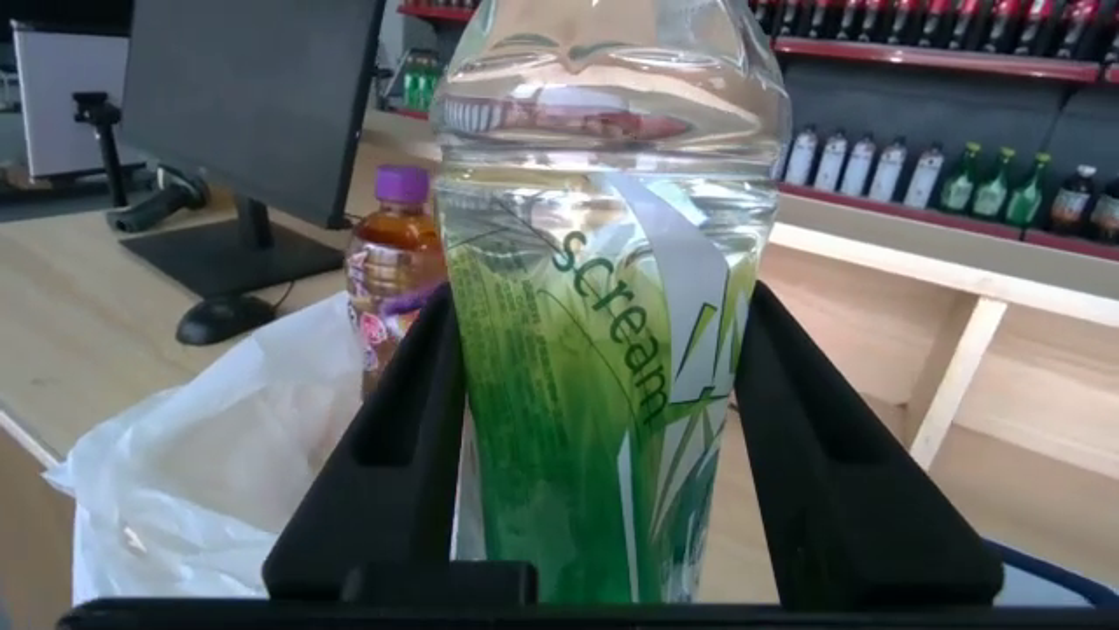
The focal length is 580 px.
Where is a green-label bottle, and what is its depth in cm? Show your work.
Pixel: (1023, 203)
Edges: (1017, 226), (1039, 152)
Size in the image = √((1039 - 1017)² + (226 - 152)²) = 77 px
Real size ≈ 21.6 cm
Depth = focal length × real size / size in the image = 580 × 21.6 / 77 = 162.7 cm
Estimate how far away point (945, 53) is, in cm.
159.7
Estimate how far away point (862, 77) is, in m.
1.831
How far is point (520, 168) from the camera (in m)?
0.086
